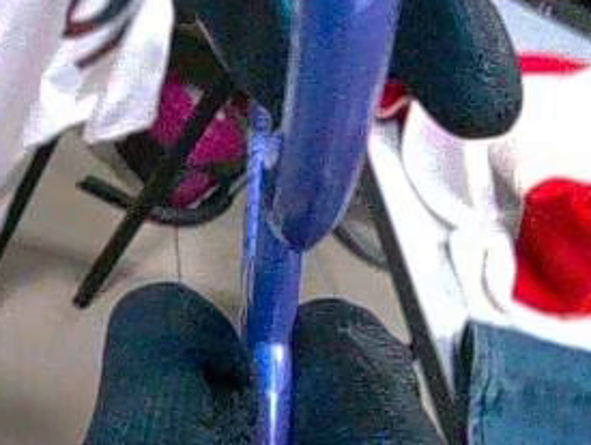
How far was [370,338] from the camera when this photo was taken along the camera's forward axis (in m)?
0.08

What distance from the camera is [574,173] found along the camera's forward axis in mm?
647

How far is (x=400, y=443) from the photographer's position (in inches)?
2.63

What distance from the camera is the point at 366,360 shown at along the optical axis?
7.7 cm

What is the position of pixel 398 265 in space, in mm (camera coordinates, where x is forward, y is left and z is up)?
(556, -61, -27)

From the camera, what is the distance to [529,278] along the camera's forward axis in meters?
0.58

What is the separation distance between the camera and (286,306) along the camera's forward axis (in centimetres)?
8.0

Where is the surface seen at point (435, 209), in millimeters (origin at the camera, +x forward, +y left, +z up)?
(612, -92, 9)

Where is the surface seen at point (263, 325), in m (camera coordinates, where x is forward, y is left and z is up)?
(0.081, 0.003, -0.010)

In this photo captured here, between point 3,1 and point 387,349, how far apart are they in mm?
819

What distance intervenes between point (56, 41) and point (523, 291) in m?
0.47

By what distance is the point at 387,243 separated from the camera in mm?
572

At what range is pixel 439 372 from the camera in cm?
49.5

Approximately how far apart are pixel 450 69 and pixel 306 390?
0.249ft

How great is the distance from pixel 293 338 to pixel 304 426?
0.01m

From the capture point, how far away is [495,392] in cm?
46.6
